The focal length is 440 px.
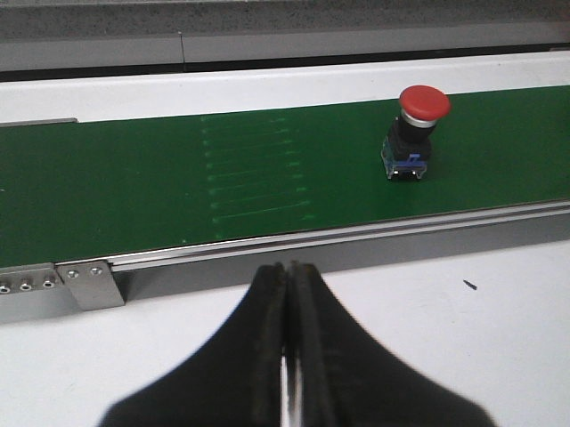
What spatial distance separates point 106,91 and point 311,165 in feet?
0.985

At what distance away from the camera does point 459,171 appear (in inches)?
15.25

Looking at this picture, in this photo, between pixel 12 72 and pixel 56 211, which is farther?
pixel 12 72

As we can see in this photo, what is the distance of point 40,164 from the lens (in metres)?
0.364

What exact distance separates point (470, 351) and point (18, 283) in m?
0.344

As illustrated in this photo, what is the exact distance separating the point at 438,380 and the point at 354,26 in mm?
422

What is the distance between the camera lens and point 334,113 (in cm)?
42.9

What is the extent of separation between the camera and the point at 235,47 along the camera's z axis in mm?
561

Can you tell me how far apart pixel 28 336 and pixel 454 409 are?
1.217 ft

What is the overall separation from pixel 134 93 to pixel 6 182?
22.0 centimetres

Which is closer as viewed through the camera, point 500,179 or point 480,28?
point 500,179

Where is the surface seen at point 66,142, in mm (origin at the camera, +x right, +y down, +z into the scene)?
(-190, -44, 381)

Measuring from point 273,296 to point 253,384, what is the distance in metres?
0.036

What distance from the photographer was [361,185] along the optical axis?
370 mm

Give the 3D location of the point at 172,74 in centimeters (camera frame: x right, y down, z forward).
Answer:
(-14.6, -15.4, 56.4)

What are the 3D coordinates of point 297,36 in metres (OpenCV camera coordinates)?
(0.014, -0.202, 0.563)

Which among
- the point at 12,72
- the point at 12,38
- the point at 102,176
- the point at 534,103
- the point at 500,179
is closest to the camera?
the point at 102,176

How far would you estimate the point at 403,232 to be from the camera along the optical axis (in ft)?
1.185

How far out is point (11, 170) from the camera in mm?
357

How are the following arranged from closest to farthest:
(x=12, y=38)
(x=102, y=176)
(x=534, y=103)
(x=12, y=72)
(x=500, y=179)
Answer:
(x=102, y=176) → (x=500, y=179) → (x=534, y=103) → (x=12, y=38) → (x=12, y=72)

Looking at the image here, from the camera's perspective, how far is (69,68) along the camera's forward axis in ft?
1.793

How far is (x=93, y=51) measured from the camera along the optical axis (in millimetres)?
531

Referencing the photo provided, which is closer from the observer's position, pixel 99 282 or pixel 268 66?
pixel 99 282
